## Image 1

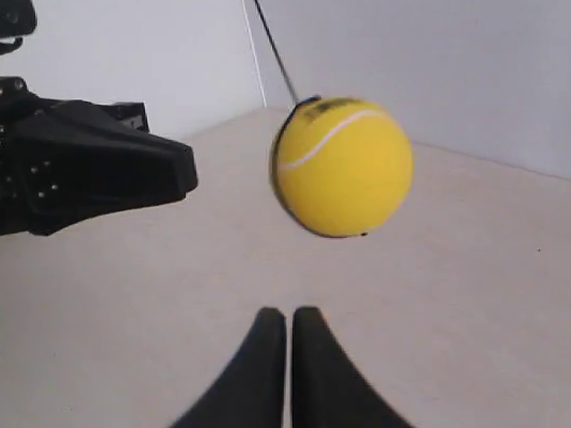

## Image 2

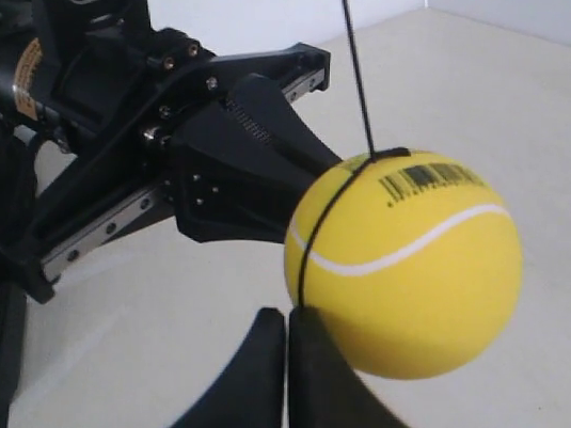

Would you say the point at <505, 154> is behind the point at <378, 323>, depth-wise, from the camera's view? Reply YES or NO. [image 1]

YES.

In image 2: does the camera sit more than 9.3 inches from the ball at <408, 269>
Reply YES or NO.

NO.

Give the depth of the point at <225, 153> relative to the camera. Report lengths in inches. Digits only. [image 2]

6.5

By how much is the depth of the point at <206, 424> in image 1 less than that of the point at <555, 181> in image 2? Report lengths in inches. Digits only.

15.4

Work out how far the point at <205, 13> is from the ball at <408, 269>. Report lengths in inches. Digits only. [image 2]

28.7

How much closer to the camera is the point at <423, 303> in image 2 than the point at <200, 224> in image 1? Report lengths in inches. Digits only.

21.9

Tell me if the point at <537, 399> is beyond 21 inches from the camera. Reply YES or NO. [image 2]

NO.

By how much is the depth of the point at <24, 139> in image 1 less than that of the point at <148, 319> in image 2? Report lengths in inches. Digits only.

8.0

